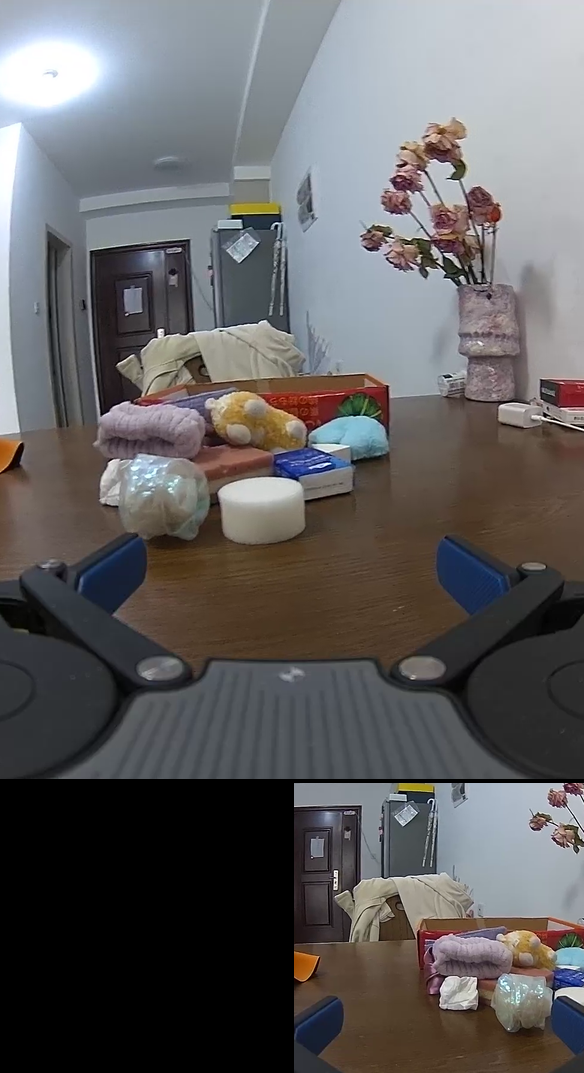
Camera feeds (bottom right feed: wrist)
(1) What's the camera's distance to the yellow plush toy near (526, 948) in centimetres? Round it.
Solution: 46
(2) Is it the folded lilac towel near (472, 959) or the wooden table near (371, 977) that's farther from the camera?
Solution: wooden table
(3) distance from camera to the crumpled white tissue near (459, 993) in centimetres? Round it.
Solution: 39
(4) The light blue plush near (576, 960) is how far from the camera in centimetres? Round it.
Solution: 52
